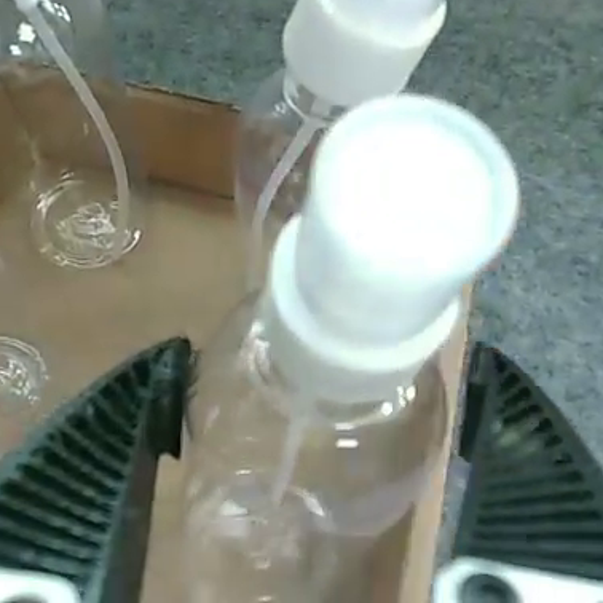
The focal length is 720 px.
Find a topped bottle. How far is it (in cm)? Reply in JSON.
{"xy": [367, 13], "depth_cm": 10.6}
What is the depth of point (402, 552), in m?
0.146
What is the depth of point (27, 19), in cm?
15.5
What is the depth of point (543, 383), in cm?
20.4
